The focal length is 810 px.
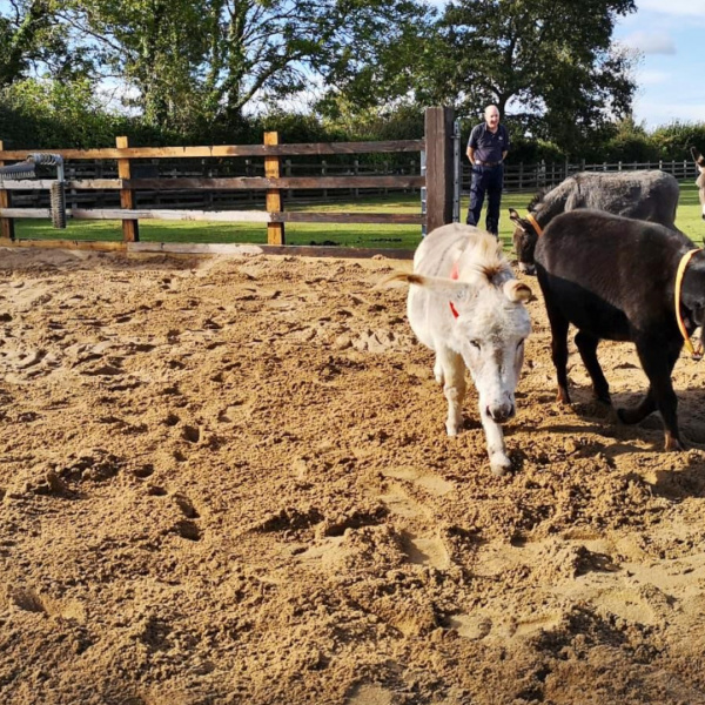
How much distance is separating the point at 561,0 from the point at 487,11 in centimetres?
423

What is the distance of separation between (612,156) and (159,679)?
51857mm

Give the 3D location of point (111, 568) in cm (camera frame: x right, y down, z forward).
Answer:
(-103, 92, 349)

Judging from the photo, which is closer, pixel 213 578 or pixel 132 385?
pixel 213 578

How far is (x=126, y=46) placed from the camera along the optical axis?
101 feet

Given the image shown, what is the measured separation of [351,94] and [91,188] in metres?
21.4

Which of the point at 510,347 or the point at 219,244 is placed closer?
the point at 510,347

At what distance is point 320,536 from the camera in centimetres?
384

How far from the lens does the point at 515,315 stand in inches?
167

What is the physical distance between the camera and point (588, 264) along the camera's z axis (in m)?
5.23

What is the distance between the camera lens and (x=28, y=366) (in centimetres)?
679

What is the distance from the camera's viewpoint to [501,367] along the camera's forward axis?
4215 mm

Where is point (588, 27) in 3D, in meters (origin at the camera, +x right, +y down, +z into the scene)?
(13.67, -18.85, 47.25)

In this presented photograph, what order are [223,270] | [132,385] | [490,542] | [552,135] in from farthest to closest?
[552,135], [223,270], [132,385], [490,542]

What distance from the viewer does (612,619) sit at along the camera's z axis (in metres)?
3.13

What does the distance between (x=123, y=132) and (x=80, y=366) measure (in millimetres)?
22563

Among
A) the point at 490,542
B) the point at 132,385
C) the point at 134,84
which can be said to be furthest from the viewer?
the point at 134,84

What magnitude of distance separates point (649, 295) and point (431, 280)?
52.9 inches

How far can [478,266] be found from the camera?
446 centimetres

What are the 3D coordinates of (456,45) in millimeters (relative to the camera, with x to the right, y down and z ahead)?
(6129, -18109, 48000)

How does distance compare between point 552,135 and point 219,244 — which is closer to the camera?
point 219,244

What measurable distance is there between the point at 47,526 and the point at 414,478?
1910mm

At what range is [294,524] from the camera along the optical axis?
3959mm
